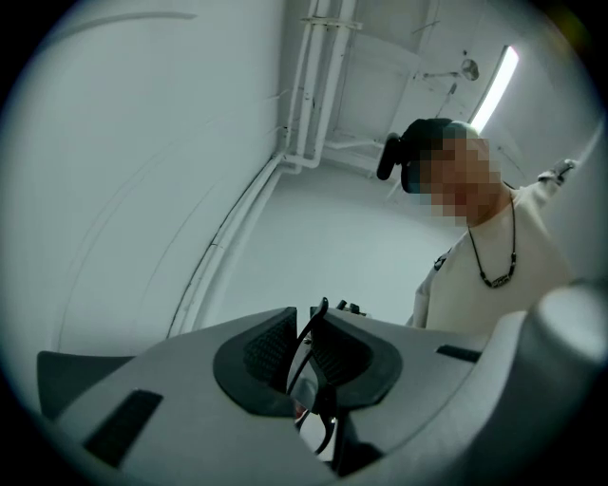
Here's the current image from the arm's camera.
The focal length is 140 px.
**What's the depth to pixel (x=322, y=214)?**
131.2 cm.

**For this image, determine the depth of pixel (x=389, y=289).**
102.2 cm.

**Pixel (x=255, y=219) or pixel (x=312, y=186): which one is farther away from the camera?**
Pixel (x=312, y=186).

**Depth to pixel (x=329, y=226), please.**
125.2 cm.

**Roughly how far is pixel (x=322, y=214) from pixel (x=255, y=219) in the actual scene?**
60.4 cm.

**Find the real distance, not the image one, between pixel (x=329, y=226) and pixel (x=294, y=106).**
119.6 cm.

